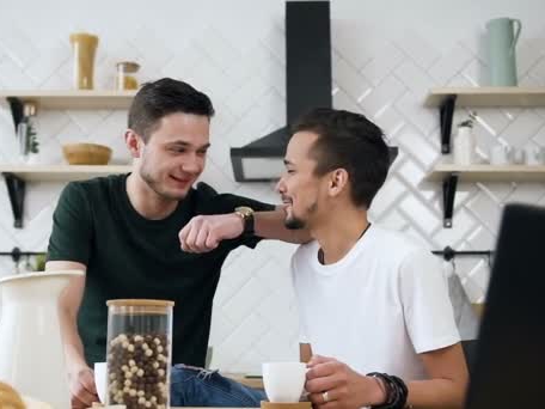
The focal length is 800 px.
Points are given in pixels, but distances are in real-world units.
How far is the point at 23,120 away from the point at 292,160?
5.81 ft

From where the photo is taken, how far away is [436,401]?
142 centimetres

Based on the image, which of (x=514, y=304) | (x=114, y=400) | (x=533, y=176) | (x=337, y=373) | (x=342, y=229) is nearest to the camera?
(x=514, y=304)

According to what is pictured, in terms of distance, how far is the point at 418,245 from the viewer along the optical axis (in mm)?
1675

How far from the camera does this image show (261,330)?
327 centimetres

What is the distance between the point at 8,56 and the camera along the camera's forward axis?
346 centimetres

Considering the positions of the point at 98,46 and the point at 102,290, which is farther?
the point at 98,46

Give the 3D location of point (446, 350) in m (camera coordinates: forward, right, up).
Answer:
(1.55, 0.34, -0.28)

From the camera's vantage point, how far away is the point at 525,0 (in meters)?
3.48

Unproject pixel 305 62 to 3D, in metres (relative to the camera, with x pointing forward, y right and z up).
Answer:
(3.28, 0.13, 0.58)

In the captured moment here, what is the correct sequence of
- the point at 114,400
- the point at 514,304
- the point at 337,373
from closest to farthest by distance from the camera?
the point at 514,304 < the point at 114,400 < the point at 337,373

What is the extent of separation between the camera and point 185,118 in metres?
2.14

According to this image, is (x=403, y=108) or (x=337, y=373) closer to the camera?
(x=337, y=373)

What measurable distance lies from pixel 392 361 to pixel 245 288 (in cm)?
170

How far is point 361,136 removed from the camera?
1993 mm

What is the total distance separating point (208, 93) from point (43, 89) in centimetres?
71

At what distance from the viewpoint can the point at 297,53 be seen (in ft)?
10.8

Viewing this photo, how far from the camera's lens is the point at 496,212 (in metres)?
3.35

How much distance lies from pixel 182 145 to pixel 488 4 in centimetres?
192

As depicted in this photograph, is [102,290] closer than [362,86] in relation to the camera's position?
Yes

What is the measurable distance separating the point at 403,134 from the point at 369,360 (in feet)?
6.11

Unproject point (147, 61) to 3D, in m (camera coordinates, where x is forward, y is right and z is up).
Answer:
(3.43, -0.54, 0.62)

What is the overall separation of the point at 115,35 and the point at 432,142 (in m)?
1.44
